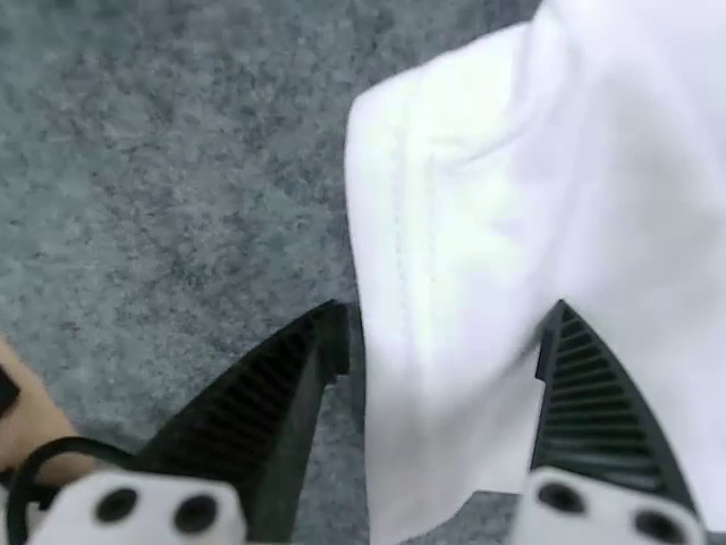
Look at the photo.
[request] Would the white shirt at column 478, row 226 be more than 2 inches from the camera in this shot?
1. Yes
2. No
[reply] 1
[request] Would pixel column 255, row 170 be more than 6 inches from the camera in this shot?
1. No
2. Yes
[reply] 1
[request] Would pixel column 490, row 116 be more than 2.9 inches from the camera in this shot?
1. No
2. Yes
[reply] 2
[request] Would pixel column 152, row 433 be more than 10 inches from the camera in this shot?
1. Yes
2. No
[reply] 2
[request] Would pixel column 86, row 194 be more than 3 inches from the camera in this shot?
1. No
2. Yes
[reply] 2
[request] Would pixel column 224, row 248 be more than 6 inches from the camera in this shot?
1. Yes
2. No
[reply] 2
